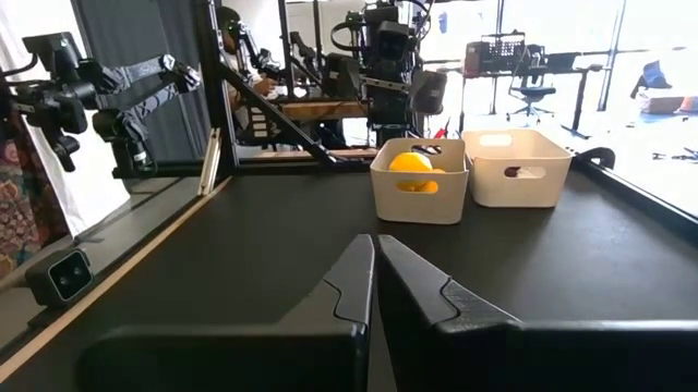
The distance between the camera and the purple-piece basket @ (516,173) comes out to 54.0 cm.
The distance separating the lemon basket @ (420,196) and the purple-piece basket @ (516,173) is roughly 16.0 cm.
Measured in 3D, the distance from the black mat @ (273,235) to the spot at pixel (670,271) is 47.3 cm.
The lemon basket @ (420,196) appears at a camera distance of 51.1 cm.
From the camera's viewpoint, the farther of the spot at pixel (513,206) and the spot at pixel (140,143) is the spot at pixel (140,143).
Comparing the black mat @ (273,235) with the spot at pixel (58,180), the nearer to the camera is the black mat @ (273,235).
